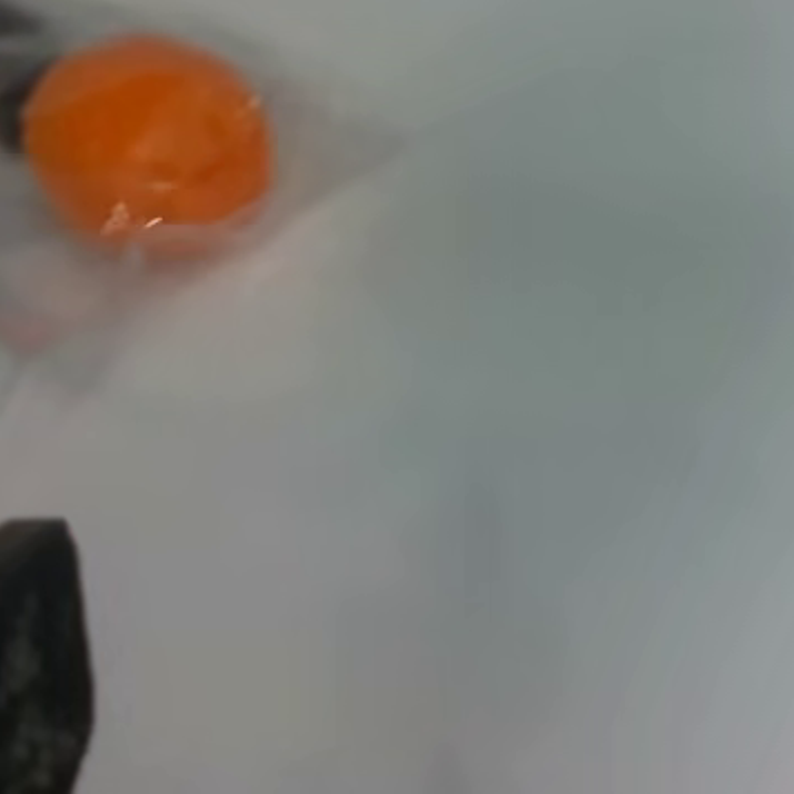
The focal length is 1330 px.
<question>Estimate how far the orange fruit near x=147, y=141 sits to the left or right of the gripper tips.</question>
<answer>Something like 135 millimeters left.</answer>
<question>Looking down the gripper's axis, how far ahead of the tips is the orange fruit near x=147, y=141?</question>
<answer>315 millimeters from the fingertips.</answer>
